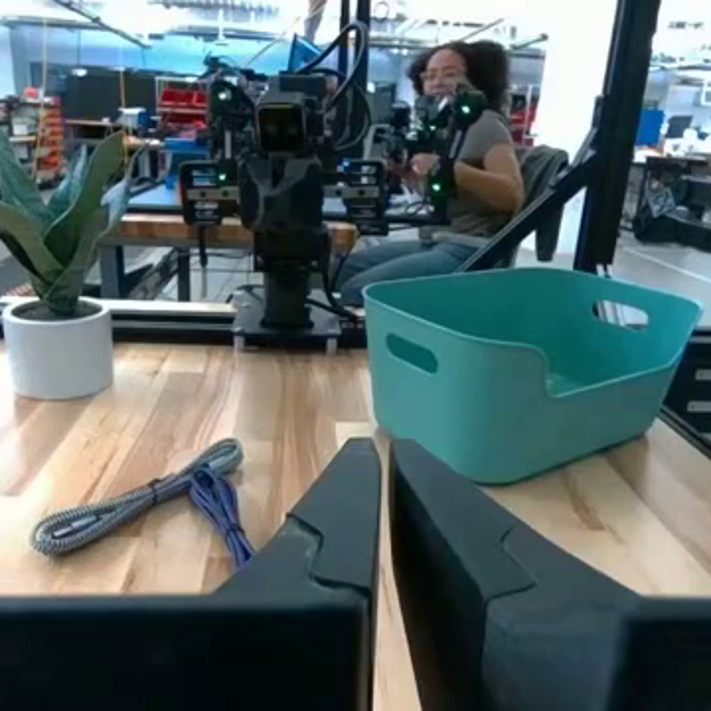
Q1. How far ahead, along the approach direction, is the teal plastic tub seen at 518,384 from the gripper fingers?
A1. 31.5 centimeters

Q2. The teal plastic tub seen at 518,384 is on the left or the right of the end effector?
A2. right

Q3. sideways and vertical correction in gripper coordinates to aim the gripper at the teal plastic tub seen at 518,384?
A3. right 11.2 centimeters and down 11.1 centimeters

